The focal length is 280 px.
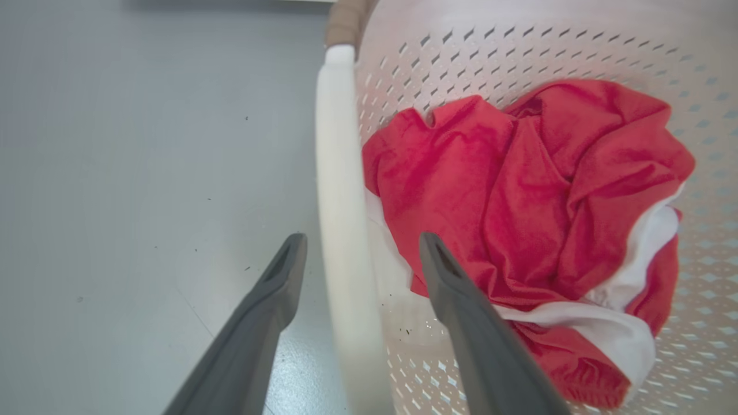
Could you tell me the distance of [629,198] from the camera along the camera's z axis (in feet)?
0.516

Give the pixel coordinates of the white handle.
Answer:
(340,173)

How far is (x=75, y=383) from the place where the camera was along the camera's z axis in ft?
0.637

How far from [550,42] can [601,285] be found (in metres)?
0.150

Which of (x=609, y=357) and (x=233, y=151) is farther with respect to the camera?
(x=233, y=151)

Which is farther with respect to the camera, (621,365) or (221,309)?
(221,309)

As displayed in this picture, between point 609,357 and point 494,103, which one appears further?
point 494,103

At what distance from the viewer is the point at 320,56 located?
0.813ft

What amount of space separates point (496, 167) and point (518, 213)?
0.039m

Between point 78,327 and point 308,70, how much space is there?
27.0 centimetres

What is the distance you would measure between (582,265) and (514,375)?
0.154 m

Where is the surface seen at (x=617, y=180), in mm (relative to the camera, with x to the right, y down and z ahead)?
(152, -11, 165)

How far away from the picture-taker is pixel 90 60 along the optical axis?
219 mm

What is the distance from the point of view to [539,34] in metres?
0.160

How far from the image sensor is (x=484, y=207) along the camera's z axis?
0.205m

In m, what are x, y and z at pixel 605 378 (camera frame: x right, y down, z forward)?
(0.126, 0.095, 0.140)

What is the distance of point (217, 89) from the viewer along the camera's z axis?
0.233 meters

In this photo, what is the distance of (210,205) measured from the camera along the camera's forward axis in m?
0.222
